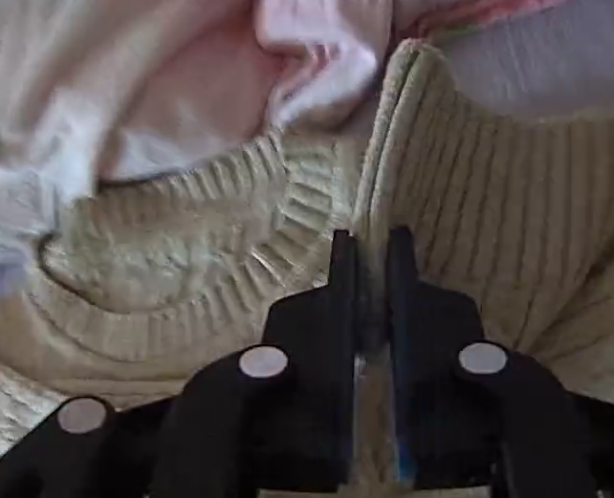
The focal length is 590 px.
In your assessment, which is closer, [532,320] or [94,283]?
[532,320]

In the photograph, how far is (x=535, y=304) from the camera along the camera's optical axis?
0.490 feet

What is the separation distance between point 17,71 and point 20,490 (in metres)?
0.207

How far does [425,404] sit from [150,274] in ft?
0.610

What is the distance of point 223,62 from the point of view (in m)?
0.227

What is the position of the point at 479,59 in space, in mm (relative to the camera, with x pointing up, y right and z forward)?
(68, 63, 201)

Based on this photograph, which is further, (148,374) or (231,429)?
(148,374)

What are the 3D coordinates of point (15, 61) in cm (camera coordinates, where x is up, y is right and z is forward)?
(7.2, -12.6, 22.0)

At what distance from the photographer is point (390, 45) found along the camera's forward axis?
204mm

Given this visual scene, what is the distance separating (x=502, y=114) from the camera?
188mm

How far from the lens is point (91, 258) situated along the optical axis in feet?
0.857

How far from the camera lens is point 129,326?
24.8 centimetres

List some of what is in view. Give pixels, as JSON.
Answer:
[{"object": "sweater", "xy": [471, 178]}]

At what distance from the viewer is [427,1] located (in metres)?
0.192

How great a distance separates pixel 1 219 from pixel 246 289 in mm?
162

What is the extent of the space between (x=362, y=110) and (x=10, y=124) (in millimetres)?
157

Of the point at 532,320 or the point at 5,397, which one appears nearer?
the point at 532,320

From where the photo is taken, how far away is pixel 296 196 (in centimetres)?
21.7
